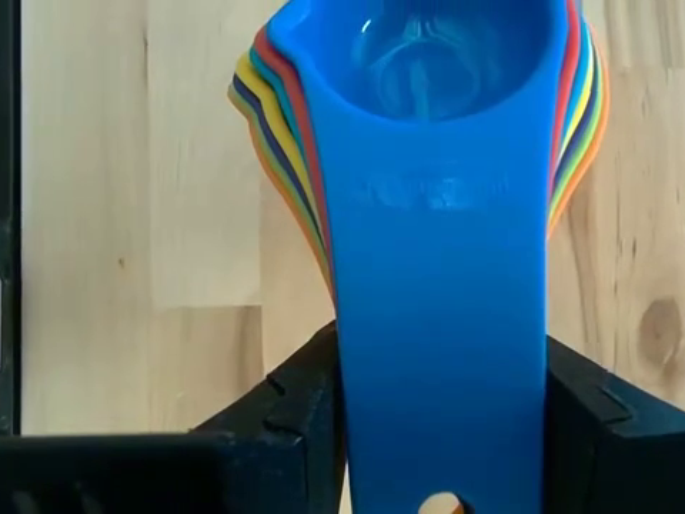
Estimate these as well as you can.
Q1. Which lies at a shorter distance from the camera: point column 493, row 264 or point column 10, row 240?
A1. point column 493, row 264

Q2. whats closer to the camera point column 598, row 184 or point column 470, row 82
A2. point column 470, row 82

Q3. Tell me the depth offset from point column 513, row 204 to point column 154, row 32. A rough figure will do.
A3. roughly 5 inches

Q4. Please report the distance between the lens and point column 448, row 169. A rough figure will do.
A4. roughly 3 inches

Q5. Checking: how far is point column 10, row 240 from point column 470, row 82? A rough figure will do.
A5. roughly 7 inches

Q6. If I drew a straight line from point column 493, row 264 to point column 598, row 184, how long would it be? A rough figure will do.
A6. roughly 5 inches

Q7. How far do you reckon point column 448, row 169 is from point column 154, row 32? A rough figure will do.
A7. roughly 7 inches

